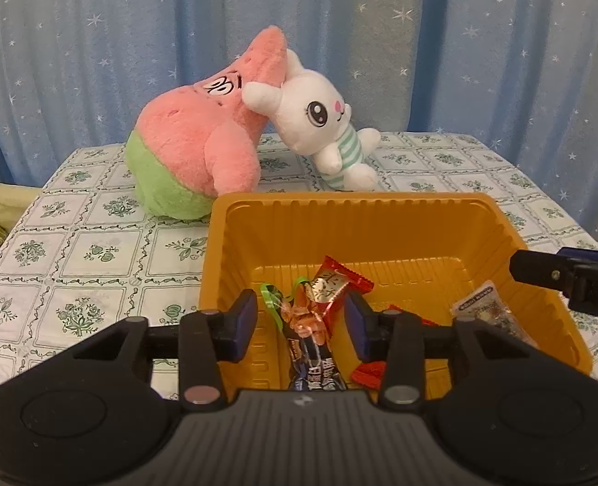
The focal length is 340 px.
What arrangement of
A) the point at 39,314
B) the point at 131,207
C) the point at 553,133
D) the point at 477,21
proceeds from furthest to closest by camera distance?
1. the point at 553,133
2. the point at 477,21
3. the point at 131,207
4. the point at 39,314

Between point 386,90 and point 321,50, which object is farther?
point 321,50

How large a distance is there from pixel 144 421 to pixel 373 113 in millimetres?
620

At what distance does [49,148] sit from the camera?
0.764 meters

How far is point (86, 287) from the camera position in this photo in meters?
0.281

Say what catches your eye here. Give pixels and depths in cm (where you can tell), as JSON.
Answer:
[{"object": "pink star plush", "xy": [202, 144], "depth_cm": 30.3}, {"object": "white rabbit plush", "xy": [326, 131], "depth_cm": 36.0}, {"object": "orange-and-green candy", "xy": [305, 321], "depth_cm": 22.8}, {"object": "red wrapper", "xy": [337, 284]}, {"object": "dark snack bar", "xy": [314, 366], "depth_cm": 21.5}, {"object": "orange plastic tray", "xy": [349, 199], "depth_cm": 29.0}]

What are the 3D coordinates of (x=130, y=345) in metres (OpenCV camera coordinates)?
(-0.044, 0.027, 0.078)

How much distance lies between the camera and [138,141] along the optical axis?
0.315 metres

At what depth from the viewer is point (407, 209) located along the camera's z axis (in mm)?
299

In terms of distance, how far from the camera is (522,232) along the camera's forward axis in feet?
1.226

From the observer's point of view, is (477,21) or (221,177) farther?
(477,21)

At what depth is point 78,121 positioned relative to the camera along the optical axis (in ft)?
2.246

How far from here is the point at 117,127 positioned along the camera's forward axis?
68.8 centimetres

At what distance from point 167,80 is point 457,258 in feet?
2.148

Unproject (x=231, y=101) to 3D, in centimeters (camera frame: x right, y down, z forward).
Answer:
(-7.2, -15.0, 33.8)

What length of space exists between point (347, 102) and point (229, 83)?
12.28 inches

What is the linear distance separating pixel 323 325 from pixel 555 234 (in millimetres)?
364

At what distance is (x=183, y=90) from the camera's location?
32.6 centimetres
